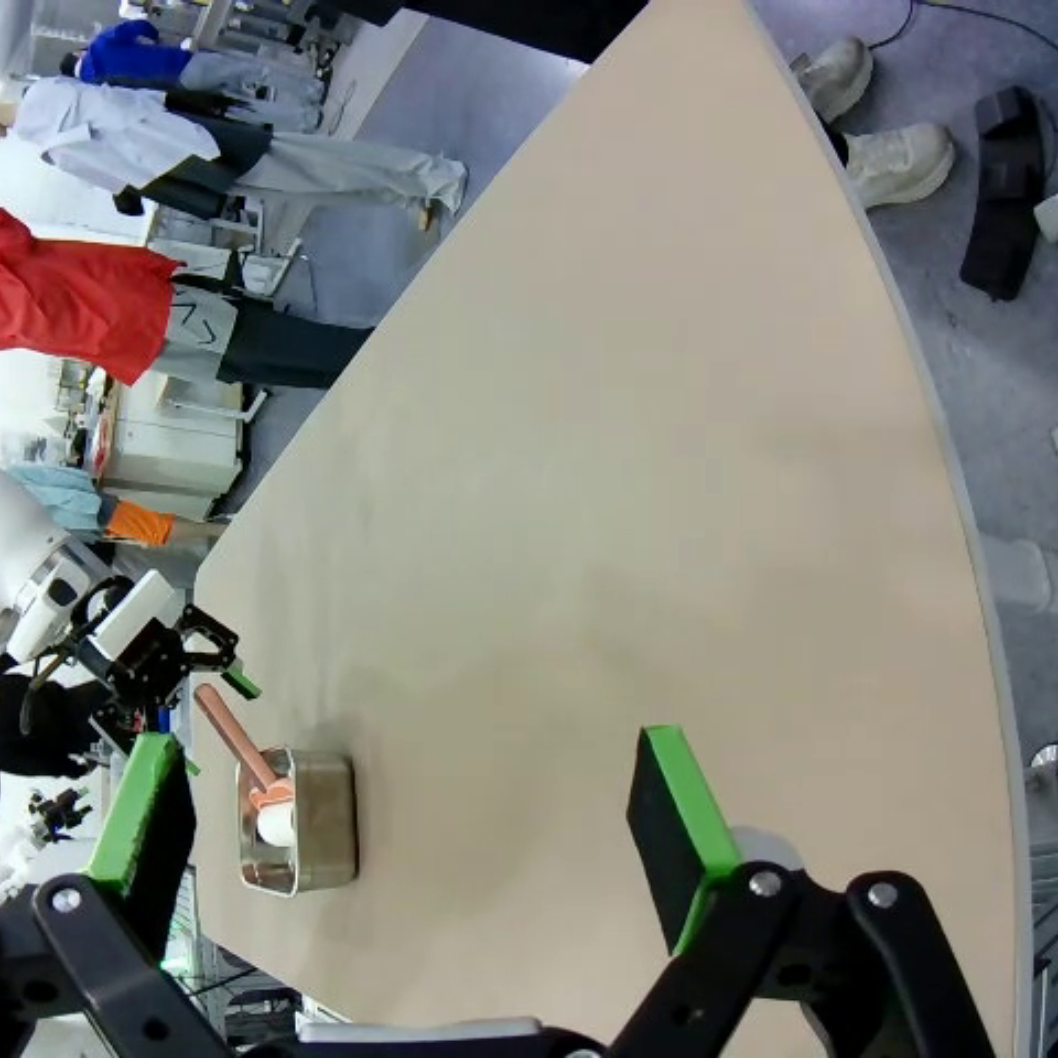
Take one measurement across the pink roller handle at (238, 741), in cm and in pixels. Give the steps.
Physical size ≈ 10.5 cm
Edge pixels: (199, 686), (268, 783)
Apparent size = √((268 - 199)² + (783 - 686)²) = 119 px
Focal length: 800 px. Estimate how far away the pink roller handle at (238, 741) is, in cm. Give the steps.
Distance from the camera = focal length × physical size / apparent size = 800 × 10.5 / 119 = 70.6 cm
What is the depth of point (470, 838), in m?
0.47
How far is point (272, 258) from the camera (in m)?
3.68
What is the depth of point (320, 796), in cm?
60.6
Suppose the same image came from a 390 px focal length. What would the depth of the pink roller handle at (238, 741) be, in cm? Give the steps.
Distance from the camera = focal length × physical size / apparent size = 390 × 10.5 / 119 = 34.4 cm
